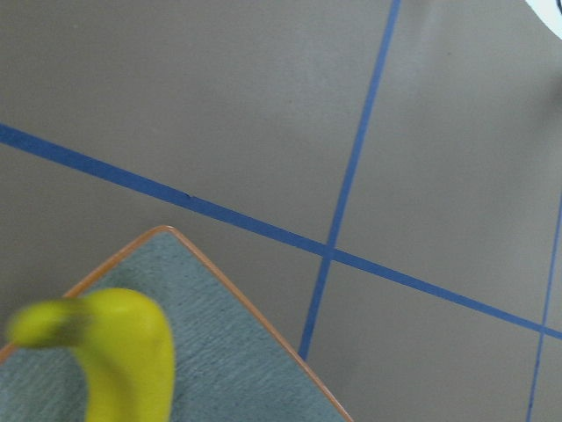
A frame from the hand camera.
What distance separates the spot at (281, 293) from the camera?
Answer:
about 32.8 cm
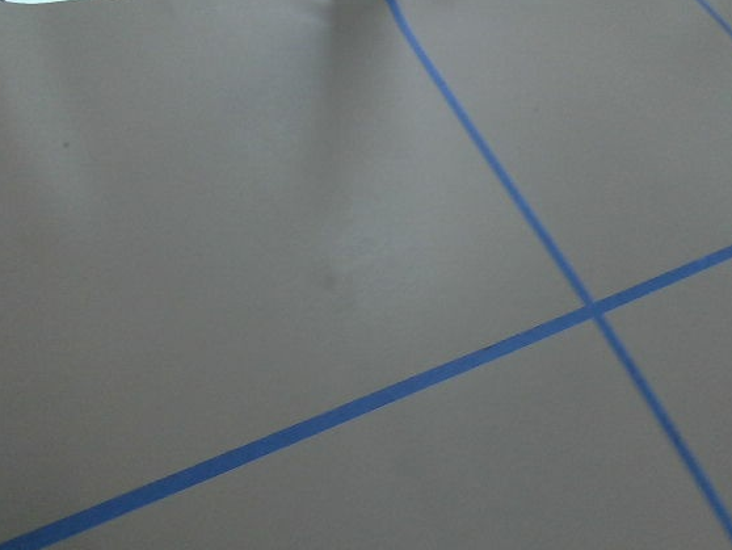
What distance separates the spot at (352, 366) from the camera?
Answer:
about 38.5 cm
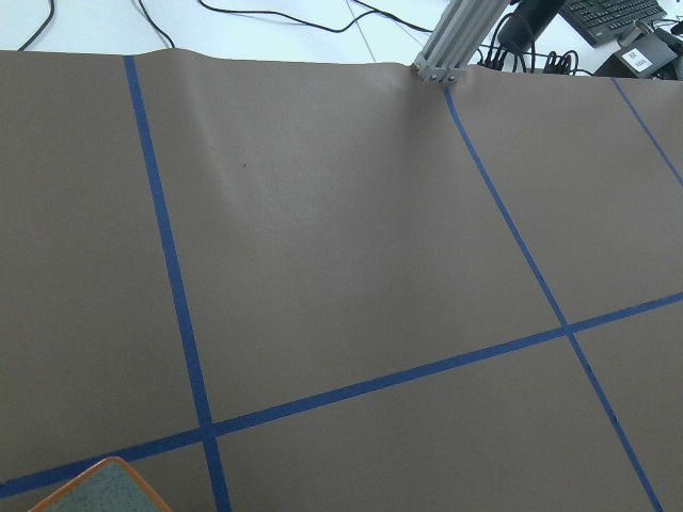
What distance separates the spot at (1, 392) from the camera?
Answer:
about 34.5 cm
